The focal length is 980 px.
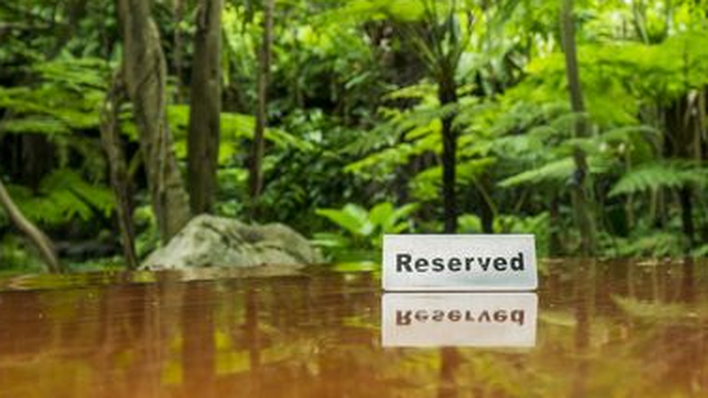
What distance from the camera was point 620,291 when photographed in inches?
26.0

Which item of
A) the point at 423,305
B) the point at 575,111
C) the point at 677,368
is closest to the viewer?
the point at 677,368

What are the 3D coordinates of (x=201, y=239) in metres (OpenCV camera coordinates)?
(-0.37, 0.10, 2.45)

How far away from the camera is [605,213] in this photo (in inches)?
167

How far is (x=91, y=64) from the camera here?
4837mm

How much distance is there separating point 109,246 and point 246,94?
1.20 m

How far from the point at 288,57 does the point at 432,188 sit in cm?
191

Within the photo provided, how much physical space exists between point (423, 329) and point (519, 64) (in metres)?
4.84

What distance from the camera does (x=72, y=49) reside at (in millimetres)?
5717

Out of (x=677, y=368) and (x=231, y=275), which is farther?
(x=231, y=275)

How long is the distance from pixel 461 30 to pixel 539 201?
1.17 metres

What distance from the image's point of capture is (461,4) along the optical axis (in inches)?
135

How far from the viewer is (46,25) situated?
506 cm

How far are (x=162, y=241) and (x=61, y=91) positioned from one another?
174 cm

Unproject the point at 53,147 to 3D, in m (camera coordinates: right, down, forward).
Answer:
(-1.55, -0.27, 5.24)

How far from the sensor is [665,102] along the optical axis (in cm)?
372

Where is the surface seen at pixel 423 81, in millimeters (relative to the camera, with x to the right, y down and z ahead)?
(323, -545, 4538)

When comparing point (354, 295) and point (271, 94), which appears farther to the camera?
point (271, 94)

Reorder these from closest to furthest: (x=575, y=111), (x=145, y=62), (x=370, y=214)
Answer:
(x=145, y=62) → (x=575, y=111) → (x=370, y=214)

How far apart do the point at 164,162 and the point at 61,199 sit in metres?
1.89

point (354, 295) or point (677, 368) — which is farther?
point (354, 295)

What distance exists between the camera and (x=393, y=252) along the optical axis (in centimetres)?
69

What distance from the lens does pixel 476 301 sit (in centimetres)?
61
